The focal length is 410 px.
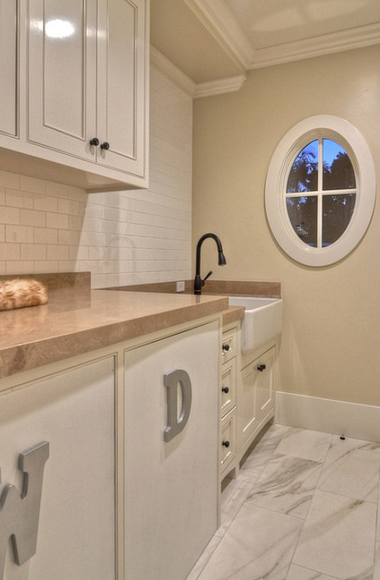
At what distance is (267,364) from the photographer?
8.31 ft

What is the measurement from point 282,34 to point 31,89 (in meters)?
1.86

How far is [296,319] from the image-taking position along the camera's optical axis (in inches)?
105

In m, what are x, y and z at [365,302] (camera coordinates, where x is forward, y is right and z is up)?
(2.49, 1.04, -0.07)

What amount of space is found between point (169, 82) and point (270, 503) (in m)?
2.45

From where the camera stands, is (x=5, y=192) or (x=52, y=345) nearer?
(x=52, y=345)

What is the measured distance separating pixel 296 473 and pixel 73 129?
1.89 m

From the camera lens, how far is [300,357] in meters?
2.68

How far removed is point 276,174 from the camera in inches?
104

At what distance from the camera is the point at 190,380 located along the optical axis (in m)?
1.34

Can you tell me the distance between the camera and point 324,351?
2.61m

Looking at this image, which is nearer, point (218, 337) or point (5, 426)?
point (5, 426)

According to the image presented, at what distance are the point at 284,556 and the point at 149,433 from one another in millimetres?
834

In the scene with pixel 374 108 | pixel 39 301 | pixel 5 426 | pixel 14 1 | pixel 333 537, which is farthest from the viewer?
pixel 374 108

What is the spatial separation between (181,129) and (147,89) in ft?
3.77

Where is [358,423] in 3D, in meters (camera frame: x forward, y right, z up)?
(2.54, 1.01, -0.79)

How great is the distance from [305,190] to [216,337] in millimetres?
1534

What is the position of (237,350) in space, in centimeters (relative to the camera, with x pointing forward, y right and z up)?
(197, 22, -28)

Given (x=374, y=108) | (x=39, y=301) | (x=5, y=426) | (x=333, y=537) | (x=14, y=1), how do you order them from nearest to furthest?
1. (x=5, y=426)
2. (x=14, y=1)
3. (x=39, y=301)
4. (x=333, y=537)
5. (x=374, y=108)

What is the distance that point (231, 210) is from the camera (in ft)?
9.30

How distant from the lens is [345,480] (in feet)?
6.79

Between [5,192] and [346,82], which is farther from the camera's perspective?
[346,82]

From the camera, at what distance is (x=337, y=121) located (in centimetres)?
247
